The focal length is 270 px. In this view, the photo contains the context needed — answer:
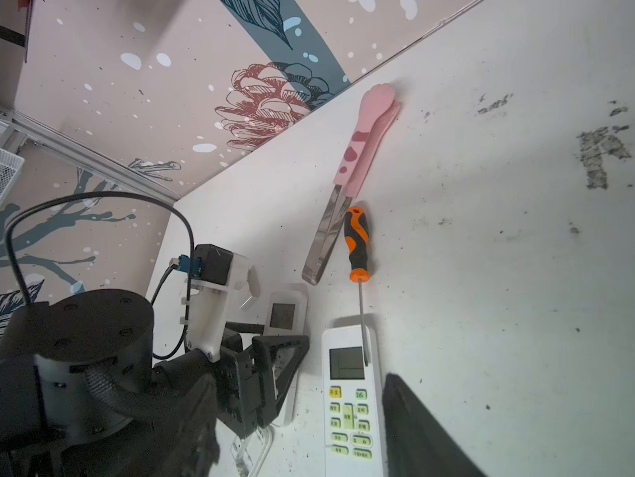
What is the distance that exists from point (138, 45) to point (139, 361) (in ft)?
1.630

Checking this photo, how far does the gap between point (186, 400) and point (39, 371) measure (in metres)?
0.113

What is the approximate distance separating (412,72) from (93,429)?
0.429 meters

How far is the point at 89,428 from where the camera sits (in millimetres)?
142

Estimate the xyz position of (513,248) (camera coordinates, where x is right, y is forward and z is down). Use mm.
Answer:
(148, 214, 7)

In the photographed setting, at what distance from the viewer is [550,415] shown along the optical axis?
0.174 m

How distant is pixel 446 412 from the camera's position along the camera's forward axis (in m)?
0.205

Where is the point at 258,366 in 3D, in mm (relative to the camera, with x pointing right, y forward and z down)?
(-52, 228, 102)

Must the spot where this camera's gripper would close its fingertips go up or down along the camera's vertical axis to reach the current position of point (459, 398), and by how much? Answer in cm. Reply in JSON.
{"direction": "down", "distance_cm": 6.0}

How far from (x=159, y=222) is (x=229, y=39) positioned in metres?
0.566

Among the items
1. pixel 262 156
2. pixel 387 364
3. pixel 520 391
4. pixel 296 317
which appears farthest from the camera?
pixel 262 156

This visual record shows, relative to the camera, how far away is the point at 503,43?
0.275 meters

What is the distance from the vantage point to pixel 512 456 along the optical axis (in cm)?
17.8

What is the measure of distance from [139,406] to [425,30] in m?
0.489

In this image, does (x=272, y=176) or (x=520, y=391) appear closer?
(x=520, y=391)

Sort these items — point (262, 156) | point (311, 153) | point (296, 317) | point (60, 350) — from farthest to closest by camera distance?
point (262, 156) > point (311, 153) > point (296, 317) > point (60, 350)

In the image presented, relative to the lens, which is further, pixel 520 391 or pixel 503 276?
pixel 503 276

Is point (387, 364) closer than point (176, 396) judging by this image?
No

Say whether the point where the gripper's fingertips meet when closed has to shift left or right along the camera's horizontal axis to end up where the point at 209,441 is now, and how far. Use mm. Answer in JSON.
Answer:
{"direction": "left", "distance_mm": 28}

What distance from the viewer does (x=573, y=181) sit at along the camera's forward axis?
20.5cm

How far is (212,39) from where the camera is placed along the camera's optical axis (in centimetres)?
40.8

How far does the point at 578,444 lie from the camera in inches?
6.43

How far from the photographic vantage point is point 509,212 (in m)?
0.223

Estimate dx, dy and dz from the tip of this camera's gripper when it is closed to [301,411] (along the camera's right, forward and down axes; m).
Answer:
(-0.011, 0.185, 0.118)

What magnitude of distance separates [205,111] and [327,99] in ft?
0.820

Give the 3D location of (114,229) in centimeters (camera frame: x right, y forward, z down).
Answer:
(-55.1, 69.0, -2.4)

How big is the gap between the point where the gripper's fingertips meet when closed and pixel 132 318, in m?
0.124
